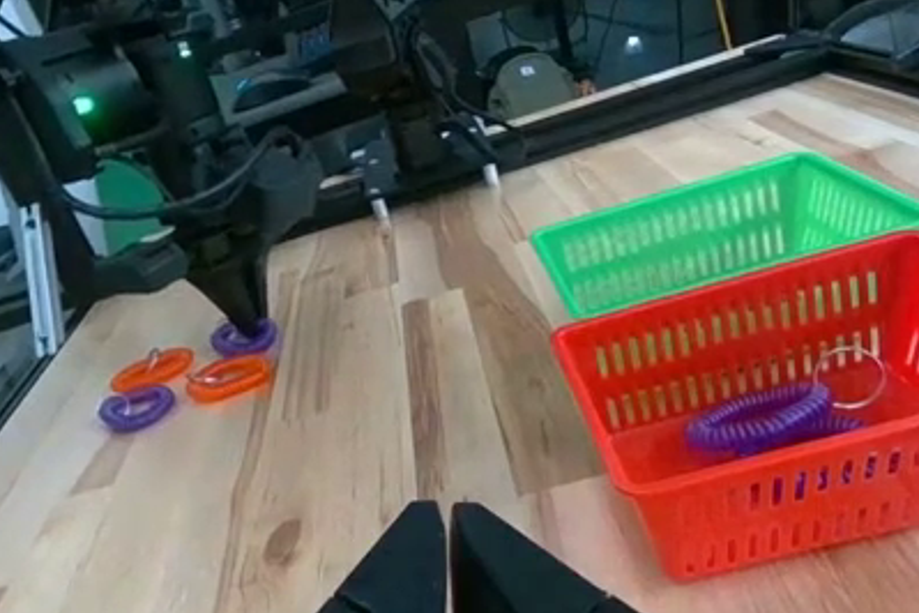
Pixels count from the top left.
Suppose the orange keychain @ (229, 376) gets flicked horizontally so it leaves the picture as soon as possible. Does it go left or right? left
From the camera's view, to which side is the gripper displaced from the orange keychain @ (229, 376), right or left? right
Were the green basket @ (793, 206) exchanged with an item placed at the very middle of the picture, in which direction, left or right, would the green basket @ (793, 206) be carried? left
